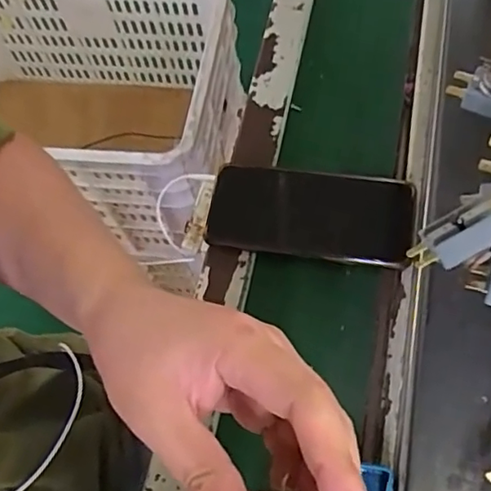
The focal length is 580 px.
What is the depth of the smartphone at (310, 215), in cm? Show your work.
Edges: (211, 203), (413, 225)
Physical span parallel to the image plane ≈ 16.4 cm
Span in pixels = √((413 - 211)² + (225 - 203)²) = 203 px
Depth = focal length · physical span / span in pixels = 580 · 16.4 / 203 = 46.9 cm
